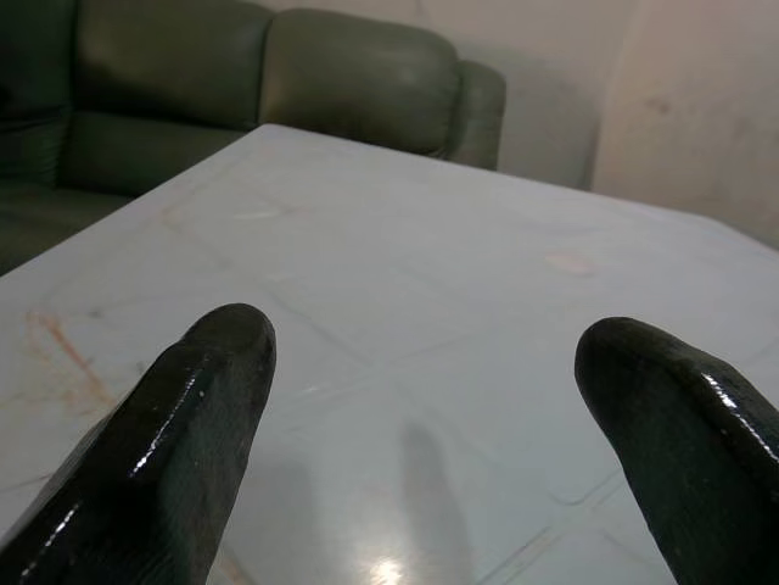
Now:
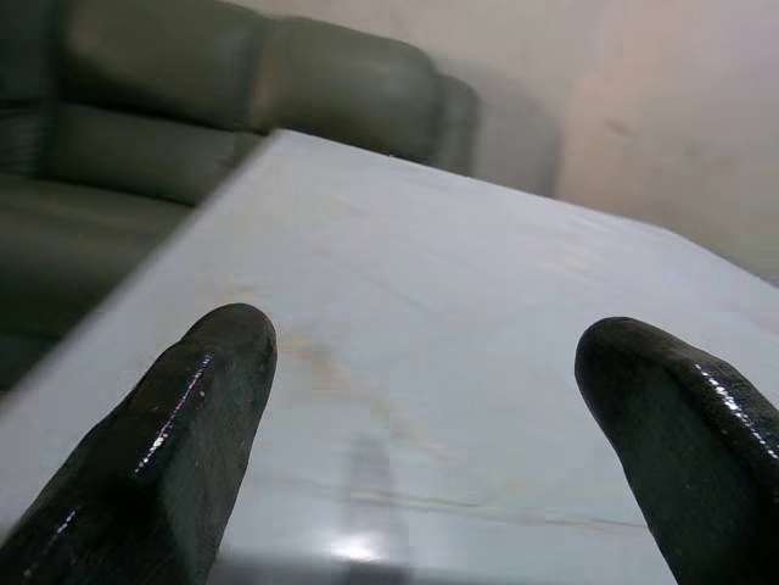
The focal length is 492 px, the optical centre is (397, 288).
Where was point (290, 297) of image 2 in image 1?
[120, 323]
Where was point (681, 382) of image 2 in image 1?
on the gripper
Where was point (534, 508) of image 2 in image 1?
out of view
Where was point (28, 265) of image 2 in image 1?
hidden
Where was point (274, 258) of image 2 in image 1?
[139, 272]
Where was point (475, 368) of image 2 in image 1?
[332, 419]
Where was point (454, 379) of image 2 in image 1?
[287, 437]
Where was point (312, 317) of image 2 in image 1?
[131, 349]
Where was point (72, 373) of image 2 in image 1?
out of view
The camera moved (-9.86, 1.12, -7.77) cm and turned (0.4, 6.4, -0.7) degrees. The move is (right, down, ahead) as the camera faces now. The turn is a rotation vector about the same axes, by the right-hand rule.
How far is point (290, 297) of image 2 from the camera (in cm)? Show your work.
Match in image 1: (120, 323)
Lens distortion: small
With the camera's turn undone = (120, 323) rotated by (-0.4, -6.4, 0.7) degrees = (42, 325)
Shift in x = 42 - 290 = -248 px
Pixels from centre = 42 - 397 = -355 px
Depth = (focal length * move right - pixels from centre * move ahead) / shift = (492 * (-9.86) - (-355) * (-7.77)) / (-248) = (-4851.12 - 2758.35) / (-248) = -7609.47 / (-248) = 30.7 cm
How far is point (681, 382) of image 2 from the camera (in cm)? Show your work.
Match in image 1: it moves with the camera, so can't triangulate
Depth: about 7.3 cm
